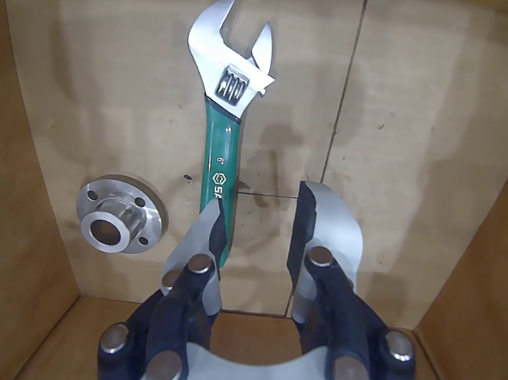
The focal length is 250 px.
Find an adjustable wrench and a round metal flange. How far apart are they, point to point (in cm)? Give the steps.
Adjustable wrench: pixel (223, 146), depth ≈ 13.3 cm
Round metal flange: pixel (119, 223), depth ≈ 14.3 cm
Gap in the image plane ≈ 7.5 cm
Depth gap = 14.3 − 13.3 = 1.0 cm
Total distance = √(gap in the image plane² + depth gap²) = √(7.5² + 1.0²) = 7.6 cm
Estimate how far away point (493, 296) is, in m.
0.141
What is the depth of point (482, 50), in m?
0.110
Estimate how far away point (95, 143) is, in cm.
14.3
